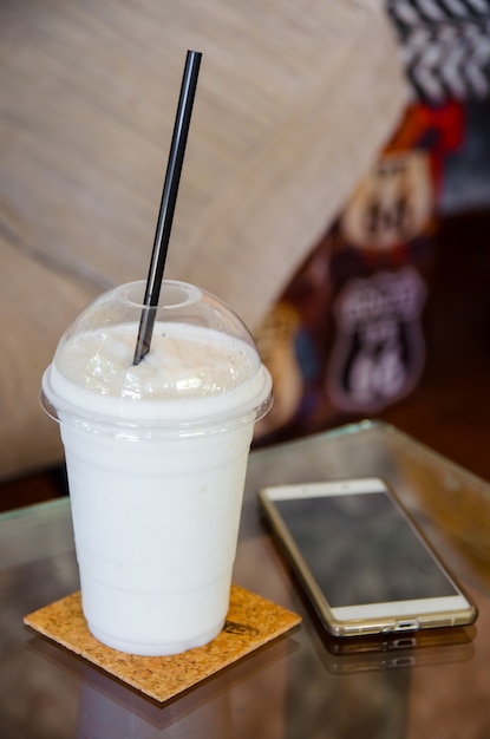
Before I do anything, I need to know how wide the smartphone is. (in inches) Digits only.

2.8

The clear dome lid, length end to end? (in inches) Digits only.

3.6

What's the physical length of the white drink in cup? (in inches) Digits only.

6.3

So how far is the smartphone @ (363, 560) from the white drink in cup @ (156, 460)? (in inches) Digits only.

7.3

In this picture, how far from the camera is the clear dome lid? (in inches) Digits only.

24.9

